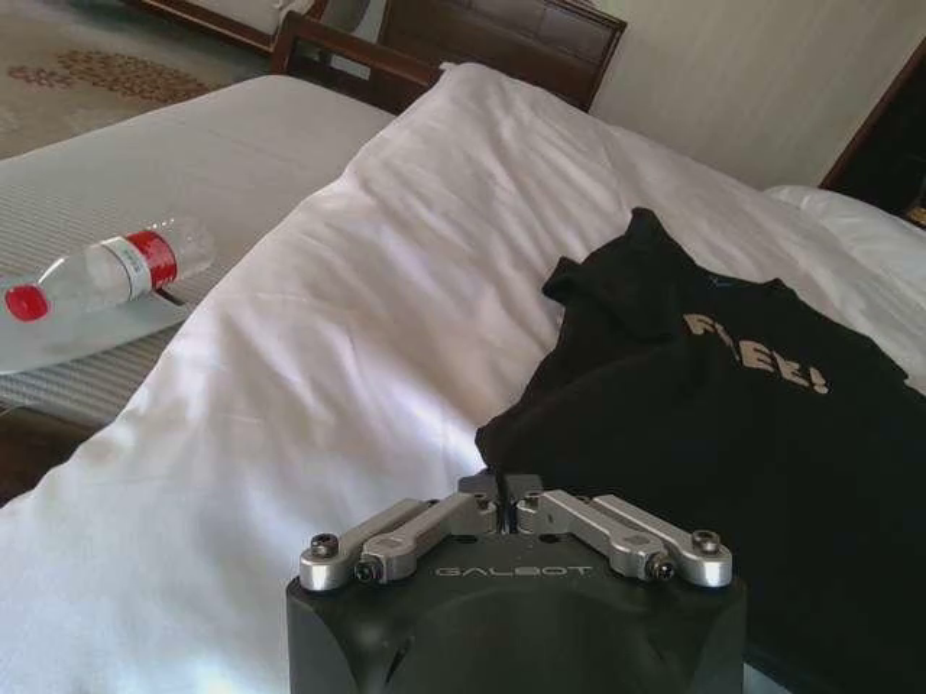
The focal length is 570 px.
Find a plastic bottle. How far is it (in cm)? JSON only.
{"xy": [120, 268], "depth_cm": 56.4}
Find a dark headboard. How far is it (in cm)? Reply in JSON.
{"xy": [554, 44], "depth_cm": 285.9}
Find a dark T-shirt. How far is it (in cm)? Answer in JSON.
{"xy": [702, 420], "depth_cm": 44.4}
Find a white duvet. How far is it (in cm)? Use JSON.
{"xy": [323, 393], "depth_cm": 31.7}
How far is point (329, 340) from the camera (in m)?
0.352
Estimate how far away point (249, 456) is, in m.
0.269
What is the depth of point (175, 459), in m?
0.255
